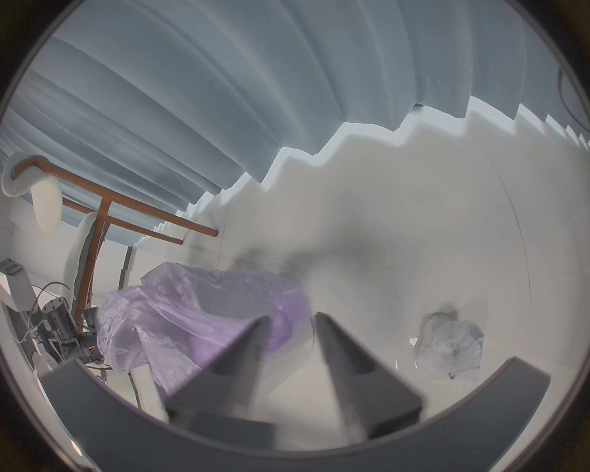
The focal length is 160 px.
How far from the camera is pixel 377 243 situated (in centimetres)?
28.3

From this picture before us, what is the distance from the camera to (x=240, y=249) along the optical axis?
0.475 meters

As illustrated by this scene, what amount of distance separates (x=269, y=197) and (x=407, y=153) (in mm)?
395

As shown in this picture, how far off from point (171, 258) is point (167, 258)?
95mm

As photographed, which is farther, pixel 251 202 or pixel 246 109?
pixel 251 202

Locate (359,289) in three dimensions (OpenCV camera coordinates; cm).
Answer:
(12.1, 9.8, 27.4)

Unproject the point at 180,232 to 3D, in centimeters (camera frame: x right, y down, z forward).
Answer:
(-65.2, -2.2, 79.3)

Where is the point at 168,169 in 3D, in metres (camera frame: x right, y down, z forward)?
(-0.509, -0.269, 0.508)

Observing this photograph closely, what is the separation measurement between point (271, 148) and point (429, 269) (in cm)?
51.5

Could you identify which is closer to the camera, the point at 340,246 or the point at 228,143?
the point at 340,246

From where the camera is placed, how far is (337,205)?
0.353 meters

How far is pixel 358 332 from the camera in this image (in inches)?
9.81

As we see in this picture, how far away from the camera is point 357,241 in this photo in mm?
306

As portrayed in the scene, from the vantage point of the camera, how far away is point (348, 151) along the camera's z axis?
385mm

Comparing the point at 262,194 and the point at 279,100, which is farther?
the point at 262,194

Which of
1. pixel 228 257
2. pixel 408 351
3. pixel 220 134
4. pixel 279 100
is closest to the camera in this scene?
pixel 408 351

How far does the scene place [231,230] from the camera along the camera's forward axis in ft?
1.747

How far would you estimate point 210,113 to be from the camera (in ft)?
0.961

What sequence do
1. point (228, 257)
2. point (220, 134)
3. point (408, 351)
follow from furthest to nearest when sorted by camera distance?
point (228, 257) > point (220, 134) > point (408, 351)

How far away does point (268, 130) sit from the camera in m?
0.425

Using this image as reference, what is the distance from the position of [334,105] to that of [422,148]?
9.57 inches

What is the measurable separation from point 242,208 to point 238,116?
294mm

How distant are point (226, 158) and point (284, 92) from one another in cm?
31.8
